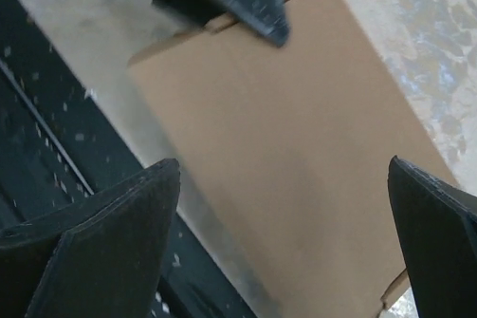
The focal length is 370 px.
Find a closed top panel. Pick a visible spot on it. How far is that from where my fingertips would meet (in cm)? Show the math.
Where the fingertips would meet: pixel (281, 166), depth ≈ 14.9 cm
Closed top panel: pixel (287, 145), depth ≈ 20.1 cm
Ahead = object depth - fingertip depth = 20.1 - 14.9 = 5.2 cm
Right of the fingertips ≈ 0.3 cm
Down from the fingertips ≈ -0.5 cm
Total distance = √(ahead² + right² + down²) = √(5.2² + 0.3² + (-0.5)²) = 5.2 cm
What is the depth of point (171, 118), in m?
0.185
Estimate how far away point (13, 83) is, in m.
0.274
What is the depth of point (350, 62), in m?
0.229
